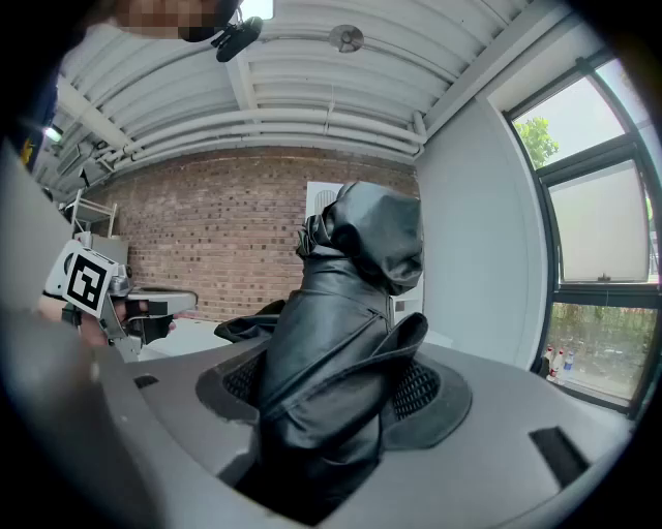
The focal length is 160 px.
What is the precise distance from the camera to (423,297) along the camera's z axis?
1385 millimetres

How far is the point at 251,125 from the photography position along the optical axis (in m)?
1.067

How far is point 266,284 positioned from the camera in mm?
1327

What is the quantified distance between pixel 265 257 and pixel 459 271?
5.563ft

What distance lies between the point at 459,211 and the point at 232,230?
203.8 cm

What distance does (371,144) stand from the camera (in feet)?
4.549

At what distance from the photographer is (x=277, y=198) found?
1.373 m

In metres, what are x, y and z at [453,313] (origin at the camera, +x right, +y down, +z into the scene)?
(1.064, 0.467, 1.114)

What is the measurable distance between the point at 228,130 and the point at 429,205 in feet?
7.060

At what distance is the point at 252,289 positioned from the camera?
1303mm

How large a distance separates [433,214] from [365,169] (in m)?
0.866

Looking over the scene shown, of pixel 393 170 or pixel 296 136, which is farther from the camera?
pixel 393 170

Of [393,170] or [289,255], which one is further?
[393,170]

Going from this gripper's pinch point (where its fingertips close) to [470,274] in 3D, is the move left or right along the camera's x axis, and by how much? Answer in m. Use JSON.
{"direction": "right", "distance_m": 1.116}

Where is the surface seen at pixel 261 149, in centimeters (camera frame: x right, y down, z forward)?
(-73.3, -116.4, 135.5)

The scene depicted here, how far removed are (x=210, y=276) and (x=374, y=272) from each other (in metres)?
1.622

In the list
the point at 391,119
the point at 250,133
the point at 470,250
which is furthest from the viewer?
the point at 391,119

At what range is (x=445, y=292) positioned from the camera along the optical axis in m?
1.231

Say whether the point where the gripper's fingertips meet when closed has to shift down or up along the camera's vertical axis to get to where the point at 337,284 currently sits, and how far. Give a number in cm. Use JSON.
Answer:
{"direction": "up", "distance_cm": 3.8}

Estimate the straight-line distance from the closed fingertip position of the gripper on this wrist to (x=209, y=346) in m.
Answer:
1.143

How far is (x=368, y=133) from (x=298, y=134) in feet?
2.232

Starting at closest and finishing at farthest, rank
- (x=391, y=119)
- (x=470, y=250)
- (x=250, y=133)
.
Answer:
(x=470, y=250)
(x=250, y=133)
(x=391, y=119)

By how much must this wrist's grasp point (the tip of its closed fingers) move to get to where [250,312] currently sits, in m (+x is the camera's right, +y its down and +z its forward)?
(-0.722, 0.425, 1.181)

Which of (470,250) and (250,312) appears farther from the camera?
(250,312)

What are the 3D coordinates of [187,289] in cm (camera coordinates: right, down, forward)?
(-138.6, 28.9, 118.2)

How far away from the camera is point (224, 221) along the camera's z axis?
1.276 metres

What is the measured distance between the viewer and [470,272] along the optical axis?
1001 millimetres
